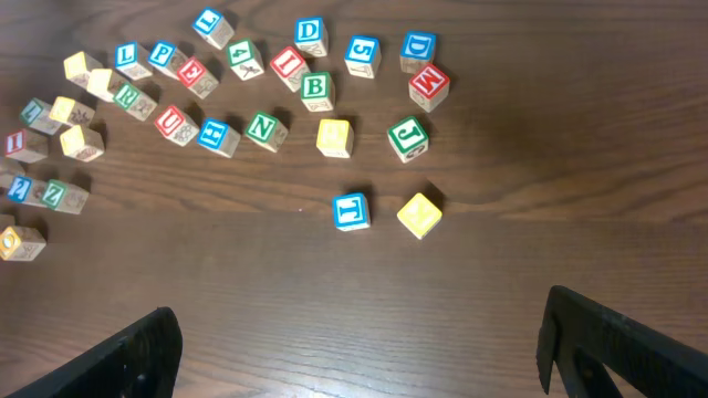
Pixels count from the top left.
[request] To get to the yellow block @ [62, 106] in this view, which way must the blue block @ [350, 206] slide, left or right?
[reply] left
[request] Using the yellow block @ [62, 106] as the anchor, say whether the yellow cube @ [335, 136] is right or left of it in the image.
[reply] right
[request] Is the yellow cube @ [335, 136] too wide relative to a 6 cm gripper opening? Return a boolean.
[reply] false
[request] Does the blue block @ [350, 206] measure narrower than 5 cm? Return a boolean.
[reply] true
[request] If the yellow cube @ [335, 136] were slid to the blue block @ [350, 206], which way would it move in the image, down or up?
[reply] down
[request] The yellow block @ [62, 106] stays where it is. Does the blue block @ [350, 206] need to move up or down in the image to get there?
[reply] up
